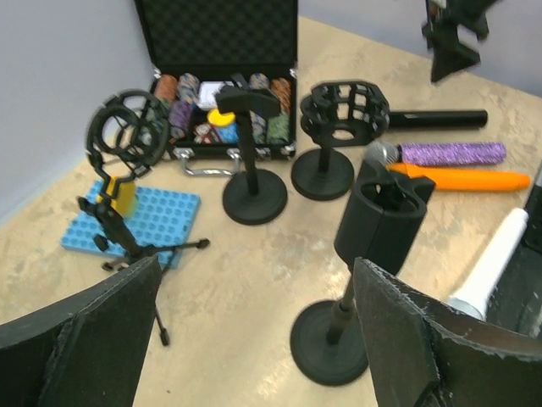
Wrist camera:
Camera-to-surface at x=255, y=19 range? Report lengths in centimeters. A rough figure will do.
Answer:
68 centimetres
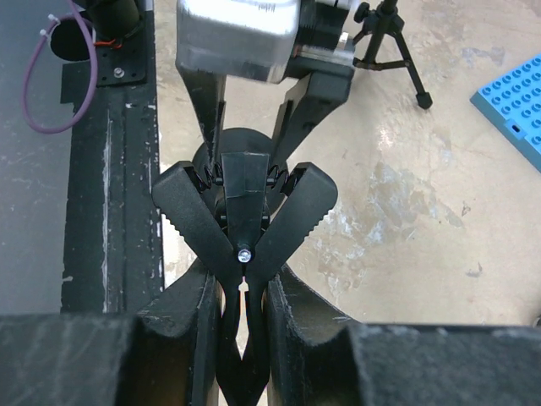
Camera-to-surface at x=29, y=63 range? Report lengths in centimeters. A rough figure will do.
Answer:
49 centimetres
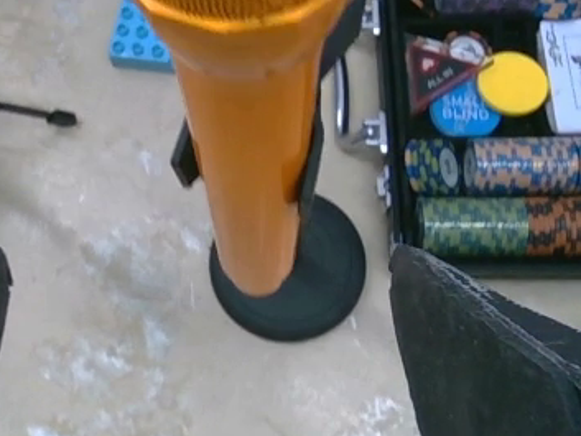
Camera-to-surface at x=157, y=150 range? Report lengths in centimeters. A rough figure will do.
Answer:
55 centimetres
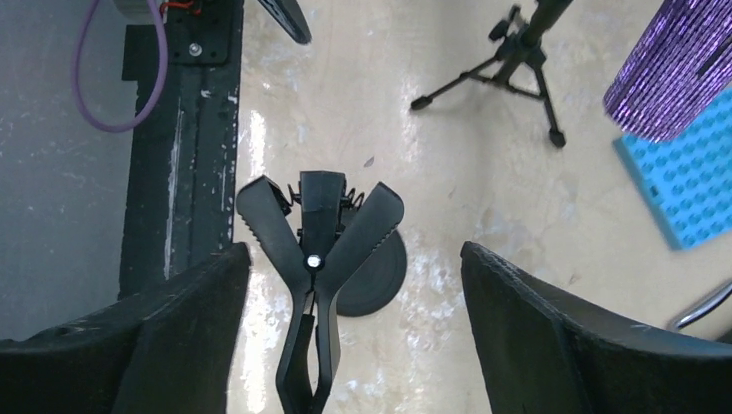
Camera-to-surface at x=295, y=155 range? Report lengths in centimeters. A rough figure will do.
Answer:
46 centimetres
